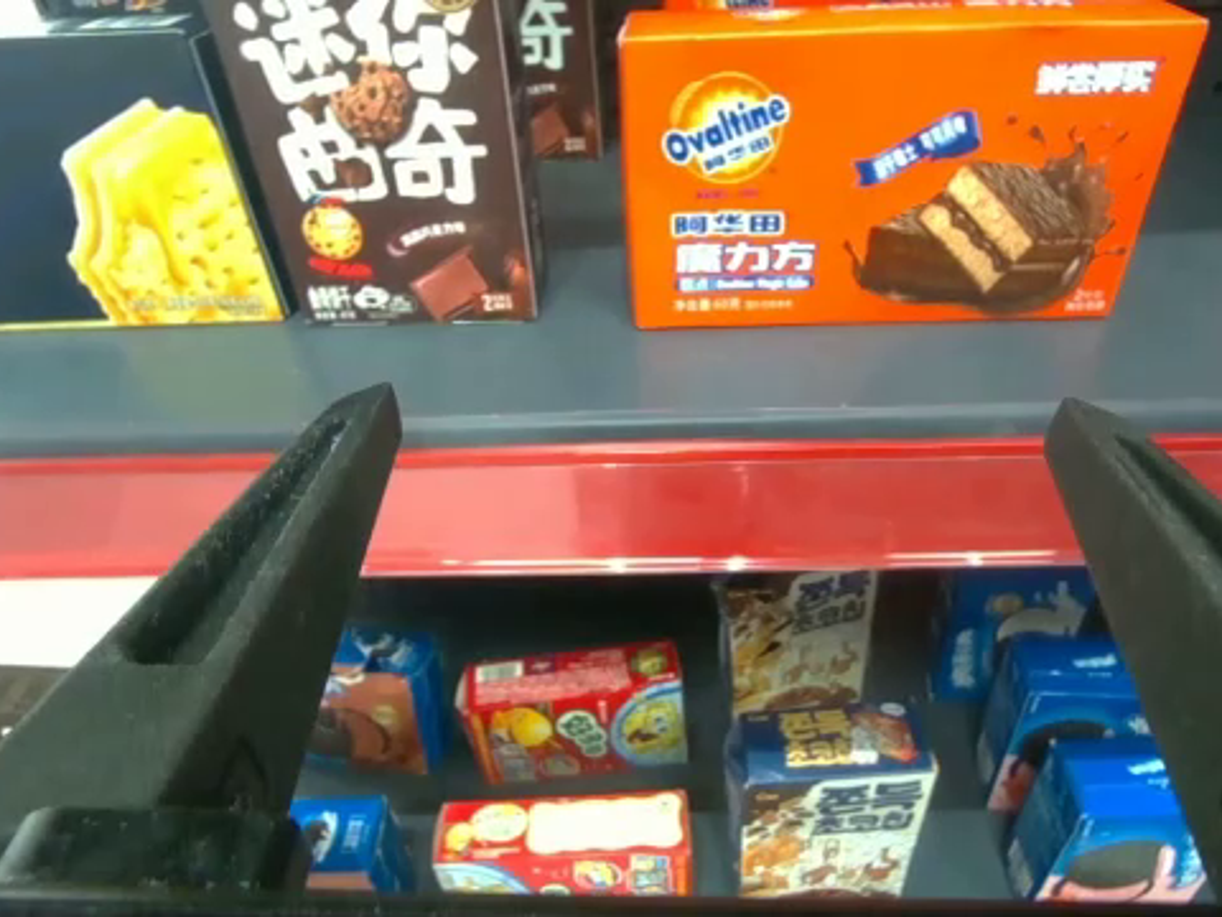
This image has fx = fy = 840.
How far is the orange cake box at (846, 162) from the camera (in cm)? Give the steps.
Physical span ≈ 17.5 cm
Opposite edges: (627, 168), (1161, 155)
Apparent span = sqrt((1161 - 627)^2 + (168 - 155)^2) = 534 px
Depth = focal length * physical span / apparent span = 840 * 17.5 / 534 = 27.5 cm
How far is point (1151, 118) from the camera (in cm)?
26.5
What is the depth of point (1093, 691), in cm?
53.7
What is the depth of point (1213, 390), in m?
0.274
